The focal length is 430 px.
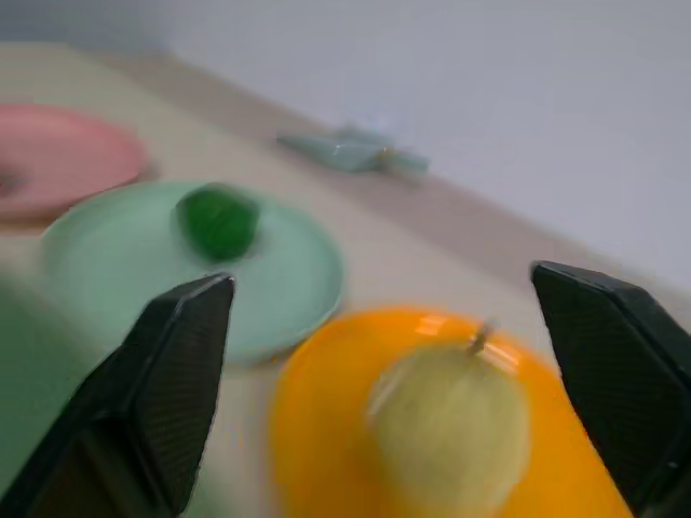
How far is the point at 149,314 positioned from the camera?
71mm

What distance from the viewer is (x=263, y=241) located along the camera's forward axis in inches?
13.76

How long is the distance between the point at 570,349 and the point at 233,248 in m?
0.252

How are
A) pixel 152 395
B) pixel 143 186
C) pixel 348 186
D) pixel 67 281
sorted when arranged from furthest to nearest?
1. pixel 348 186
2. pixel 143 186
3. pixel 67 281
4. pixel 152 395

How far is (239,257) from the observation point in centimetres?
32.0

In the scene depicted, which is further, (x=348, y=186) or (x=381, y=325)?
(x=348, y=186)

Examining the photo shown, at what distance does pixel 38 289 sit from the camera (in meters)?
0.252

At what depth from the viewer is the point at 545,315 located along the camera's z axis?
0.094 meters

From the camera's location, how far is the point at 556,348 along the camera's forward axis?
0.090m

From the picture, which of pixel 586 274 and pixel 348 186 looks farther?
pixel 348 186

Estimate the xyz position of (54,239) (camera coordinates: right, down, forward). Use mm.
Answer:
(-182, -12, 267)

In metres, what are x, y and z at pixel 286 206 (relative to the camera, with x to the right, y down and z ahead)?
(-0.048, -0.044, 0.369)

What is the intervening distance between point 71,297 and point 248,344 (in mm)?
107

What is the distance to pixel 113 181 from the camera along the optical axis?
14.30 inches

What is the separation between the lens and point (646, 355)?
6.4 cm

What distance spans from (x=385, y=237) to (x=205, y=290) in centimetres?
35.1

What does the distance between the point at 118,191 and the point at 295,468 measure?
0.249 meters

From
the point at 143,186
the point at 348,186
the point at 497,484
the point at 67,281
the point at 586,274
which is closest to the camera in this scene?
the point at 586,274

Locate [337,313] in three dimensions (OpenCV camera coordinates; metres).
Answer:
(-0.003, 0.040, 0.306)

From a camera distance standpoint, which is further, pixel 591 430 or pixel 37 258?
pixel 37 258

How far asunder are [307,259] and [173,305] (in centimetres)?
26.2

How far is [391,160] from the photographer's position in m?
0.554

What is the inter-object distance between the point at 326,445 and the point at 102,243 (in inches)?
8.21
